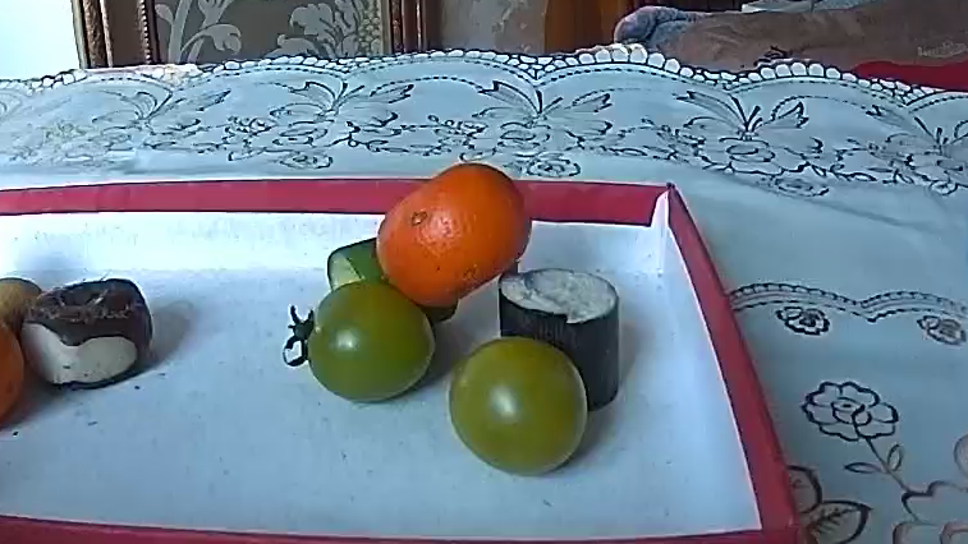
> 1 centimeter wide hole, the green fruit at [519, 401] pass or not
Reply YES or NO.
NO
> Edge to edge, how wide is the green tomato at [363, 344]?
roughly 3.3 centimeters
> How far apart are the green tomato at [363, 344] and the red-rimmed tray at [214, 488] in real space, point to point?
roughly 5.4 centimeters
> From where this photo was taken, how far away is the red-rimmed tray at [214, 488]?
roughly 23.8 centimeters
